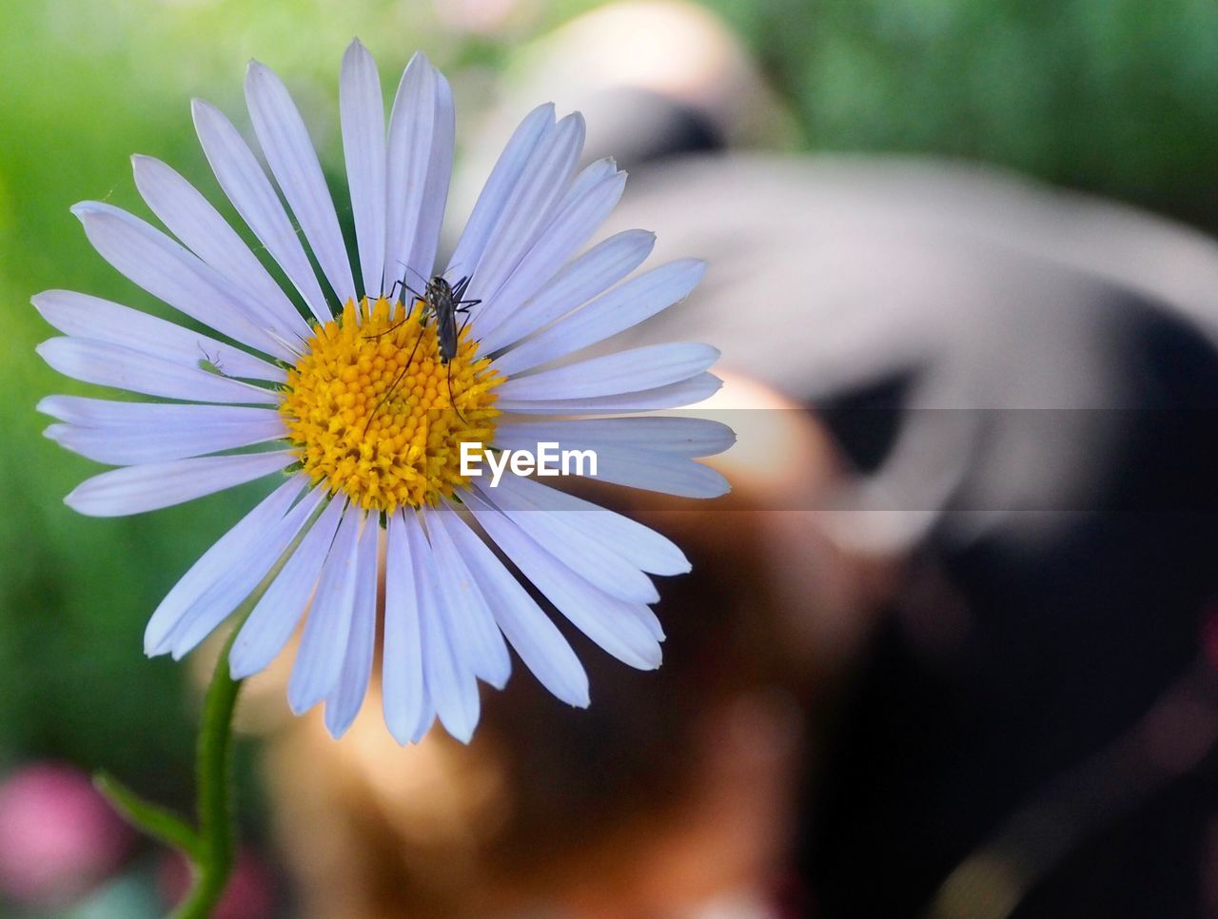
The distance from the camera to the white petal near (362,157) is 9.1 cm.
The distance from the camera to the spot at pixel (634,420) is 9.4 cm.
The distance from the camera to the pollen disc floret near (386,406) is 9.7 cm.
The distance from the camera to the daisy flower near (390,401) is 9.7 cm.
The distance from the camera to the small black insect near (446,326) is 9.3 cm.
The distance from the camera to the spot at pixel (405,169) is 9.0 cm.
From where the picture was taken, the spot at pixel (295,553) is about 8.7 cm away.
